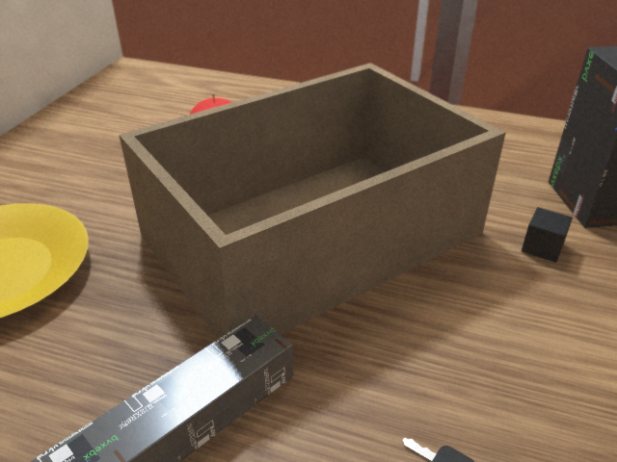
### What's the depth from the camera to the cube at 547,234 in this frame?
Roughly 58.2 cm from the viewpoint.

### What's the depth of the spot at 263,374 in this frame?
Roughly 45.0 cm from the viewpoint.

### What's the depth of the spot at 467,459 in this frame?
Roughly 42.3 cm from the viewpoint.

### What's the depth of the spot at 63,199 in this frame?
Roughly 68.1 cm from the viewpoint.

